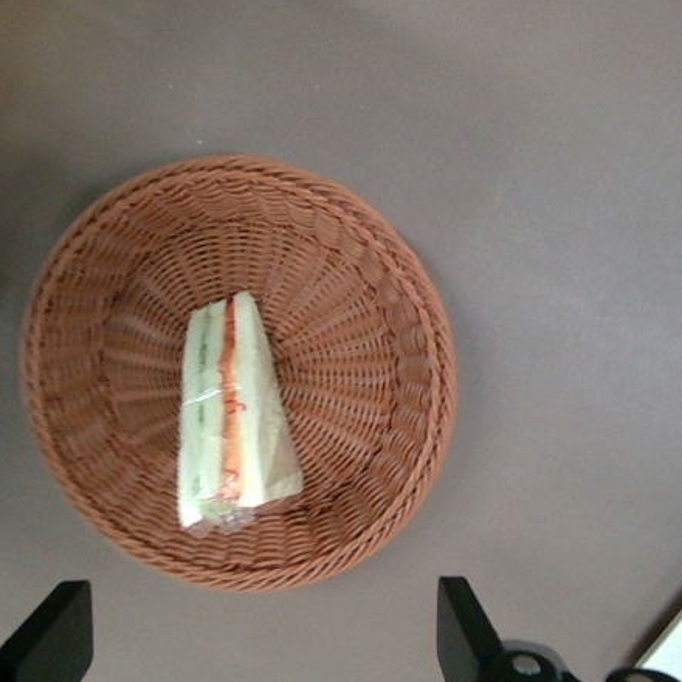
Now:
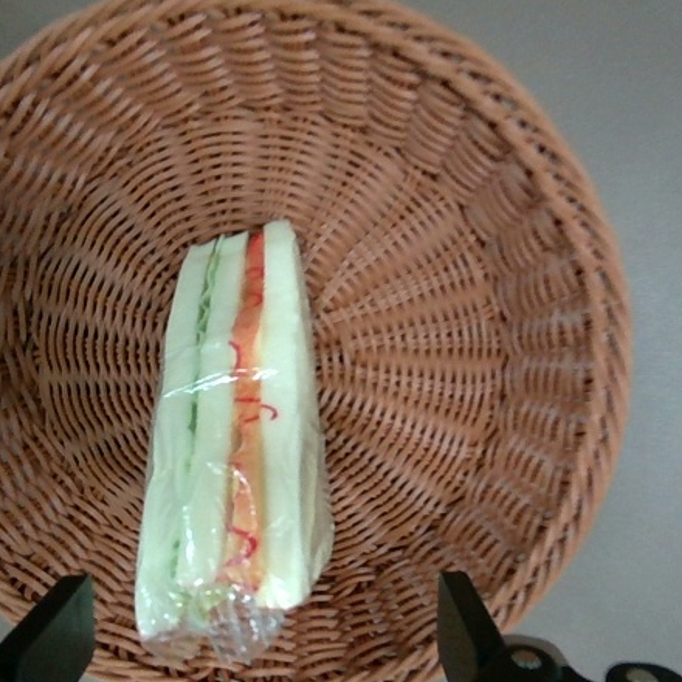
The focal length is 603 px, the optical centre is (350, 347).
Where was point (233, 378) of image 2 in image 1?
[221, 390]
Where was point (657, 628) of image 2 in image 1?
[524, 522]
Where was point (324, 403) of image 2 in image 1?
[285, 397]
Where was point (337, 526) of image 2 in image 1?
[304, 473]
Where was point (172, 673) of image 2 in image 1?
[210, 568]
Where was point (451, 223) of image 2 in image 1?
[351, 278]
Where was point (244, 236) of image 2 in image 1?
[223, 302]
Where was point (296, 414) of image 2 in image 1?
[256, 407]
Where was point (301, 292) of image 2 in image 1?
[259, 335]
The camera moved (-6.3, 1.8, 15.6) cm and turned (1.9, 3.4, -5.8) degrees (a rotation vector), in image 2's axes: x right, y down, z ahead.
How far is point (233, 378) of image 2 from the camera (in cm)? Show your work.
Match in image 1: (221, 390)
Lens distortion: small
With the camera's turn undone = (221, 390) rotated by (-1.9, -3.4, 5.8) degrees = (178, 396)
Parallax in x = 178 − 233 = -55 px
Pixels from centre = 178 − 350 = -172 px
Depth = (focal length × move right − pixels from centre × move ahead) / parallax = (603 × (-6.3) − (-172) × 15.6) / (-55) = (-3798.9 − (-2683.2)) / (-55) = -1115.7 / (-55) = 20.3 cm
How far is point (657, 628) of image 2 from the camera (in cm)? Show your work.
Match in image 1: (524, 522)
Lens distortion: small
With the camera's turn undone = (524, 522) rotated by (-1.9, -3.4, 5.8) degrees = (468, 556)
Parallax in x = 468 − 657 = -189 px
Pixels from centre = 468 − 350 = 118 px
Depth = (focal length × move right − pixels from centre × move ahead) / parallax = (603 × (-6.3) − 118 × 15.6) / (-189) = (-3798.9 − 1840.8) / (-189) = -5639.7 / (-189) = 29.8 cm
